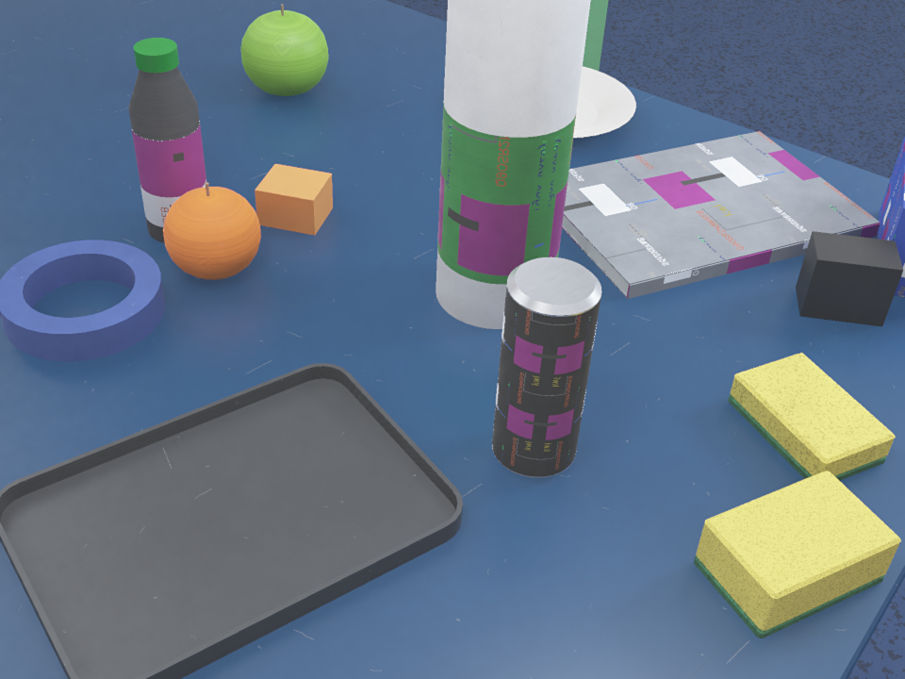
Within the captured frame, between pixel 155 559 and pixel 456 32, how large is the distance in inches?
14.10

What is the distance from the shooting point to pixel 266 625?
573mm

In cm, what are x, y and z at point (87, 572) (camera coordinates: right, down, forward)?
(-20.1, 12.8, 60.0)

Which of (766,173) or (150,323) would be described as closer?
(150,323)

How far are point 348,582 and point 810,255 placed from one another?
430mm

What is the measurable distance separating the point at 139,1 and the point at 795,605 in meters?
0.97

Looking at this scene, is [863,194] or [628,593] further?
[863,194]

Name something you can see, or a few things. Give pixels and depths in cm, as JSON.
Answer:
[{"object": "bottle", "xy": [164, 131], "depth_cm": 79.1}, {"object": "block", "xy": [848, 278], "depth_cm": 78.8}]

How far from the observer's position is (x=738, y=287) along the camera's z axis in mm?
840

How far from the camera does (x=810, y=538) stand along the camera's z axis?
0.60 meters

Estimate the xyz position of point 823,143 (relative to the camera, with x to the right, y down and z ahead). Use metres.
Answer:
(0.776, -0.409, 2.286)

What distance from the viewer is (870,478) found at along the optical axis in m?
0.69

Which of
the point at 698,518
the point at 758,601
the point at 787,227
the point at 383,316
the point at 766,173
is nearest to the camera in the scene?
the point at 758,601

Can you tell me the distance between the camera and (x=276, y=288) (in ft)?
2.67

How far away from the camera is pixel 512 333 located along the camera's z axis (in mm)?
613

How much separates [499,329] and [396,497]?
0.594ft

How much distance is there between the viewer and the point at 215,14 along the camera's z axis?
119.5 cm

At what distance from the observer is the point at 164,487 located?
2.137 ft
